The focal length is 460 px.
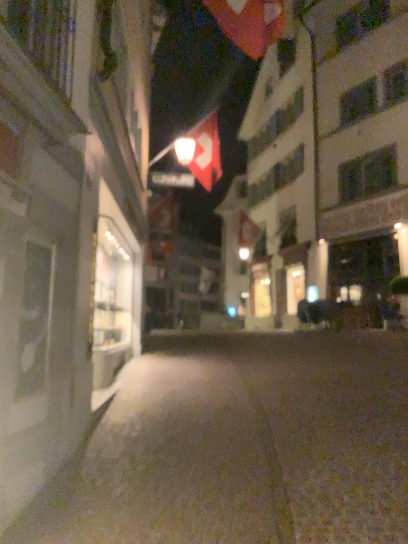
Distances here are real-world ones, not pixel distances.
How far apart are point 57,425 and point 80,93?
267 cm

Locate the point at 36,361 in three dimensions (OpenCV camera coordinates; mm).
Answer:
(-1159, 660, 3197)

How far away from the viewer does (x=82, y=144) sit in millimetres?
3926

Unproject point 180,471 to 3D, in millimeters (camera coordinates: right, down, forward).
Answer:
(-178, 1630, 3652)

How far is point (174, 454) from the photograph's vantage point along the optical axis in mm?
3975

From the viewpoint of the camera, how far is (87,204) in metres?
4.17

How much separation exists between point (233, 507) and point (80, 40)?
12.3 ft

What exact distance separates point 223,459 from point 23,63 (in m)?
3.31

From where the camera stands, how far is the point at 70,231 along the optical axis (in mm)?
3781

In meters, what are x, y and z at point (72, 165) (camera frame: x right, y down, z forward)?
(-1.08, -0.82, 3.79)

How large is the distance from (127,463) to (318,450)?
1.70m

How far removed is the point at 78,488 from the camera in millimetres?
3322

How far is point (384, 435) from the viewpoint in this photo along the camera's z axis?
14.4 ft

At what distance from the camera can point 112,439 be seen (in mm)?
4285

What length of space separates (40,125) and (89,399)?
265 centimetres

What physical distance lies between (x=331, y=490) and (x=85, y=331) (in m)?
2.43

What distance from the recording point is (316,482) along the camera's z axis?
353 centimetres

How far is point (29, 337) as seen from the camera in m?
3.08

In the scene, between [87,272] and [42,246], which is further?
[87,272]
